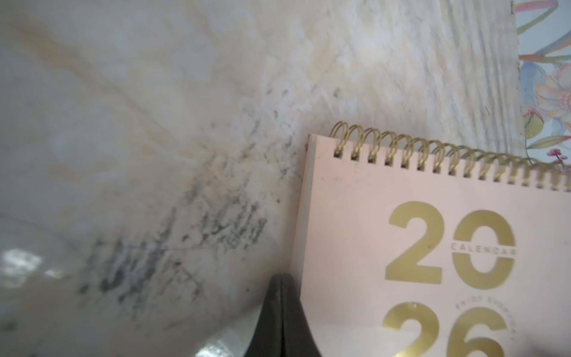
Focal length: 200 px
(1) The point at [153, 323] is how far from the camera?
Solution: 2.8 in
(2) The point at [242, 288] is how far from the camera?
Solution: 3.5 in
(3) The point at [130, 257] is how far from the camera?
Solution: 2.6 in
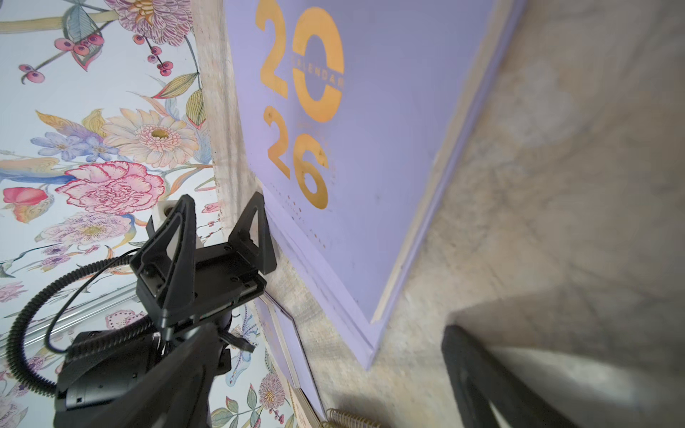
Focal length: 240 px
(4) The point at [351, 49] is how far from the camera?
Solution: 3.4 in
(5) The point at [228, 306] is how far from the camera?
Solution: 8.7 in
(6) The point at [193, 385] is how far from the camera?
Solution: 3.3 in
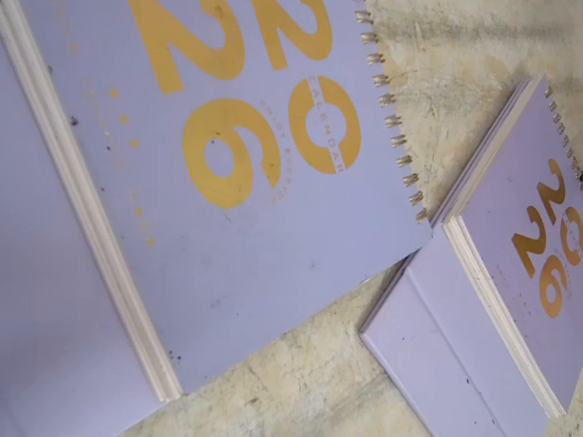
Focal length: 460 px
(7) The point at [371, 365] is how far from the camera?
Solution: 7.8 in
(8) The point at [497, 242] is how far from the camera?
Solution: 9.7 in
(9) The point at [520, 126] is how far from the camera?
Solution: 10.7 in
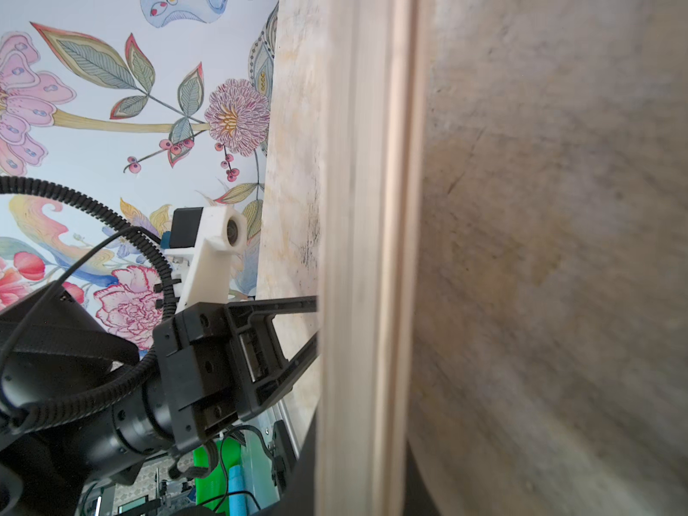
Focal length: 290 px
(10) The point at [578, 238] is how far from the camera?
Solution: 3.2 in
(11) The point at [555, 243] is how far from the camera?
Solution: 3.4 in
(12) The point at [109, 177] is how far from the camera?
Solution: 14.0 in
